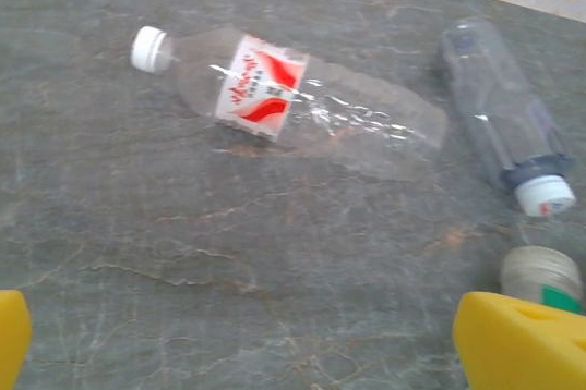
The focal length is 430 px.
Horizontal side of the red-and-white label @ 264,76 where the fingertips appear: left
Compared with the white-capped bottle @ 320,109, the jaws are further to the left in the image.
